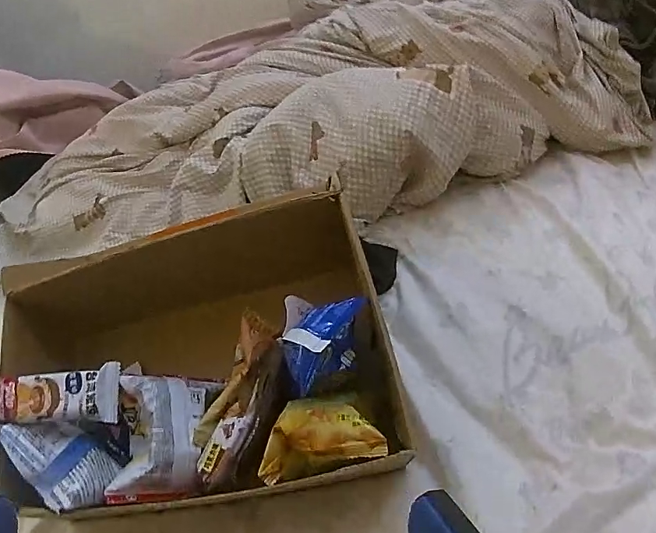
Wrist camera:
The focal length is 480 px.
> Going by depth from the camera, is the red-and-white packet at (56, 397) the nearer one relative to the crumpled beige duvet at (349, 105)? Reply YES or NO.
YES
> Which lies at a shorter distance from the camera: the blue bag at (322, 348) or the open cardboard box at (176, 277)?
The blue bag
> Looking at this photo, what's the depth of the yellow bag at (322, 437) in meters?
0.271 metres
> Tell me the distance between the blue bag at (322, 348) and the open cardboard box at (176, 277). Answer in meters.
0.158 metres
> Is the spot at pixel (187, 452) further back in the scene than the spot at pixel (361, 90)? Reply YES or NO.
NO
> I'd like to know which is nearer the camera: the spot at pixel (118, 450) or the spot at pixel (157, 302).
The spot at pixel (118, 450)
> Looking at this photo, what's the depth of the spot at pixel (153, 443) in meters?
0.282 metres
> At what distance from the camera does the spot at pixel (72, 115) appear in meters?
1.034 metres
